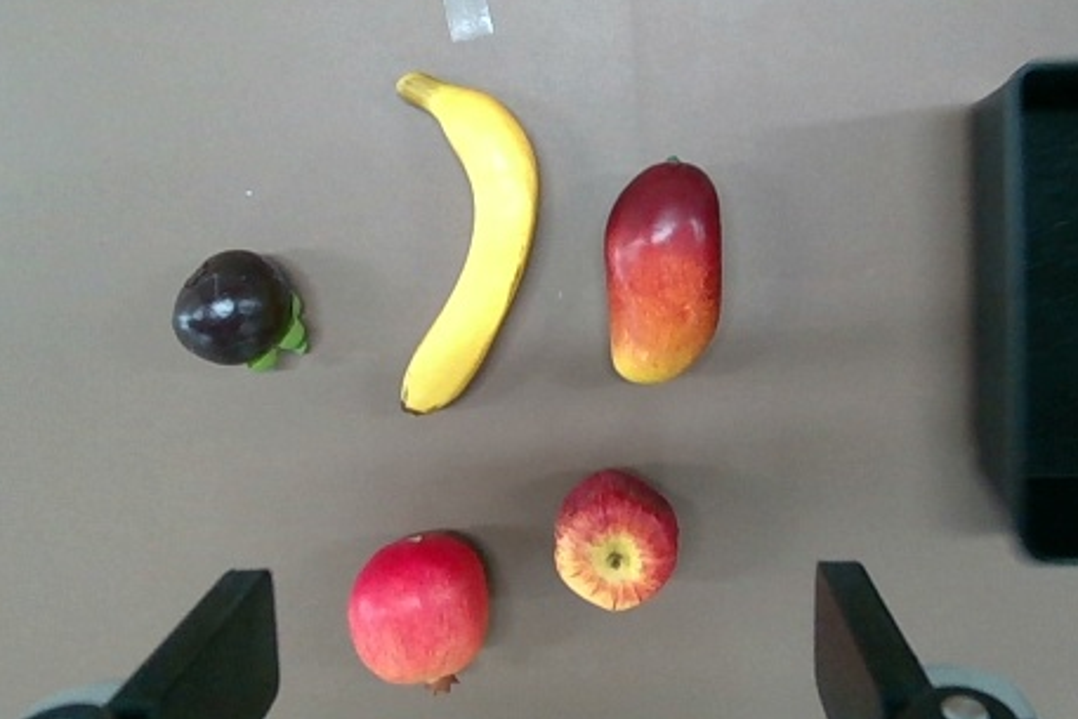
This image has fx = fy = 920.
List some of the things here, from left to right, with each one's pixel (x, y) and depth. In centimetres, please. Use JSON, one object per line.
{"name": "red apple", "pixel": [418, 607], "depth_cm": 48.3}
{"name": "yellow banana", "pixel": [498, 161], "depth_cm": 49.2}
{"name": "red apple", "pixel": [616, 538], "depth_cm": 48.1}
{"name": "red apple", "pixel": [661, 246], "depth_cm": 47.2}

